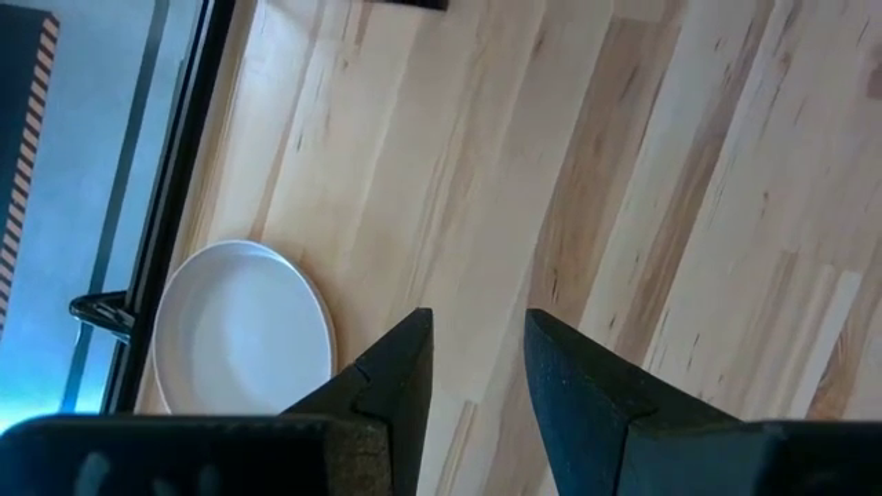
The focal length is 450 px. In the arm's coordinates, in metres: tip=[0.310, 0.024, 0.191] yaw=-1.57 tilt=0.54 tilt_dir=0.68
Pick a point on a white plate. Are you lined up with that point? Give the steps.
White plate: at (241, 331)
Going straight down, the gripper lands at: (566, 298)
Offset right in the image ~ -0.272 m
Offset up in the image ~ -0.032 m
Image right, in the arm's axes = (cos(yaw), sin(yaw)) = (cos(-1.57), sin(-1.57)) = (0.001, -1.000)
Image up, in the arm's axes = (-sin(yaw), cos(yaw)) = (1.000, 0.001)
Move = offset right * image right + offset up * image up = -0.272 * (0.001, -1.000) + (-0.032) * (1.000, 0.001) = (-0.032, 0.272) m
Target = tip + move = (0.310, 0.024) + (-0.032, 0.272) = (0.278, 0.296) m
Length of the move = sqrt((-0.032)**2 + 0.272**2) = 0.274 m
Lined up (within 0.02 m)? 0.274 >= 0.02, so no
